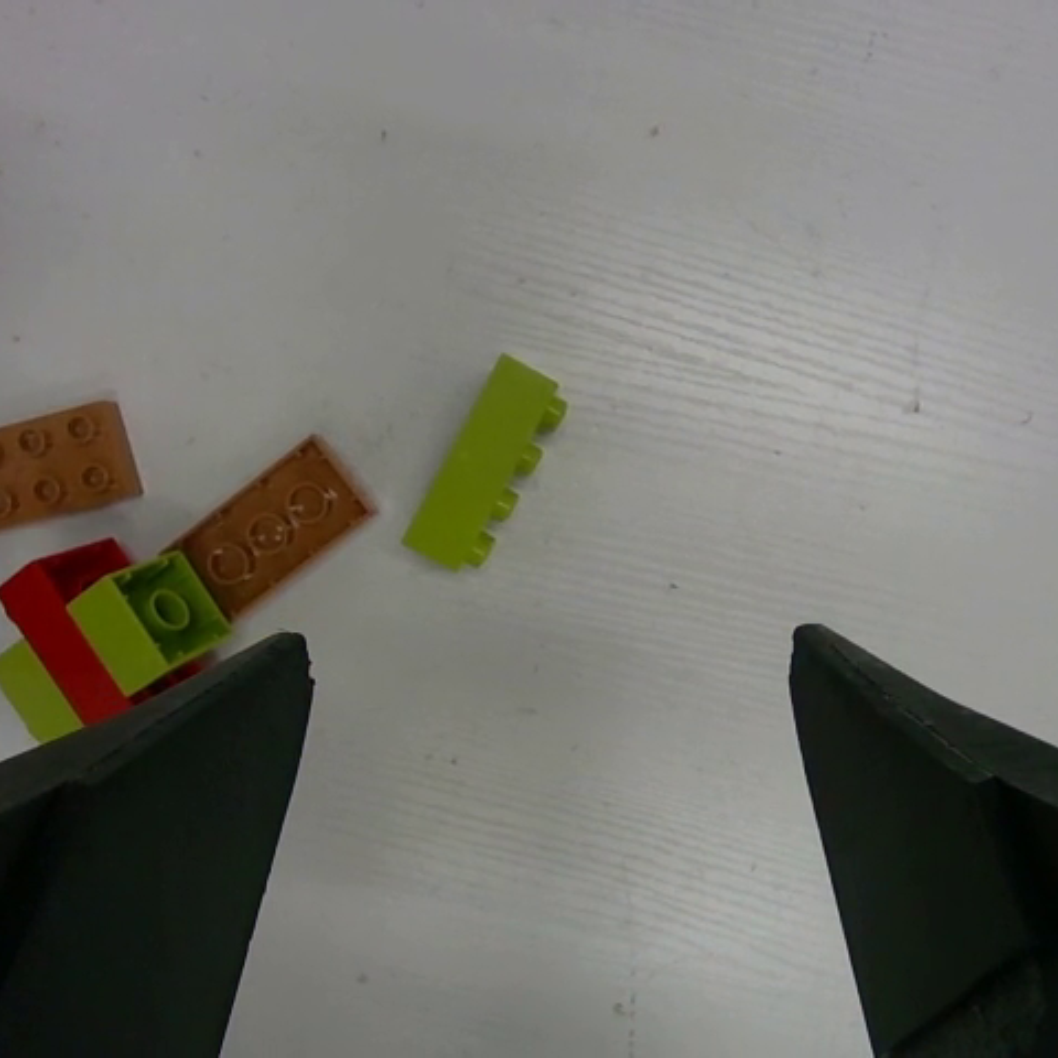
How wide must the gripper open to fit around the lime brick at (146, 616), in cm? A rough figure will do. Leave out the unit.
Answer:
4
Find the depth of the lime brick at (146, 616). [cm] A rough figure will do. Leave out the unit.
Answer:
25
